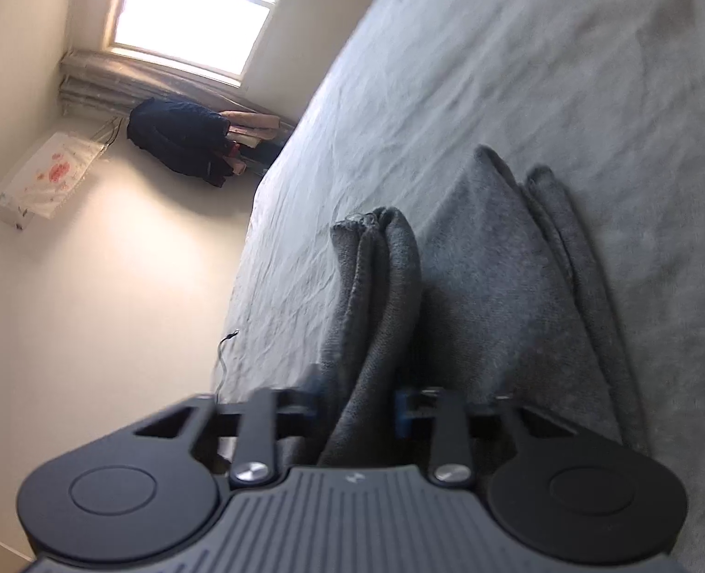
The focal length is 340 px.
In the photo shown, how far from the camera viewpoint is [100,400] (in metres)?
1.300

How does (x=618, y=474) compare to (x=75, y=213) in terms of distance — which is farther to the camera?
(x=75, y=213)

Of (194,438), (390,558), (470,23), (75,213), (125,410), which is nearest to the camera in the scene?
(390,558)

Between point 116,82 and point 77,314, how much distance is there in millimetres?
1783

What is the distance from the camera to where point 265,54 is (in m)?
1.930

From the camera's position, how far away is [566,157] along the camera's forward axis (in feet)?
0.564

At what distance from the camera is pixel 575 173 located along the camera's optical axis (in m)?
0.164

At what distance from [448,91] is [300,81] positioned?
7.225ft

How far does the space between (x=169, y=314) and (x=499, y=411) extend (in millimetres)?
2003

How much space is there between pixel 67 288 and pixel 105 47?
1.909m

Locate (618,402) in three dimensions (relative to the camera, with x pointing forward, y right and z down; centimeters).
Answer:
(10.2, 10.7, 4.6)

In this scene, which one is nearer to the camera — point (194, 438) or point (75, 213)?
point (194, 438)

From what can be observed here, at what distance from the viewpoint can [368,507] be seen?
0.048m

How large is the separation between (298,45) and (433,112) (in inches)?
84.10

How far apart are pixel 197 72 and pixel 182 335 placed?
1.889 m

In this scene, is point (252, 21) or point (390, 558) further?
point (252, 21)

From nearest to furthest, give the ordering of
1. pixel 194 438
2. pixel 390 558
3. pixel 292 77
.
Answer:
pixel 390 558 < pixel 194 438 < pixel 292 77

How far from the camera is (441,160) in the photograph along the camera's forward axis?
0.305m

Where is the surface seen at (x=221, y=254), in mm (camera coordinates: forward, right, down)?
(2149, -864, -210)

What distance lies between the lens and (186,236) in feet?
6.800

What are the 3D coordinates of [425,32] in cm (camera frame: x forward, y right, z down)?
(45.0, 12.1, -42.3)

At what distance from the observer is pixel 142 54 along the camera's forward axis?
1.825 metres

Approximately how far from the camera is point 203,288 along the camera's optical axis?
1969mm
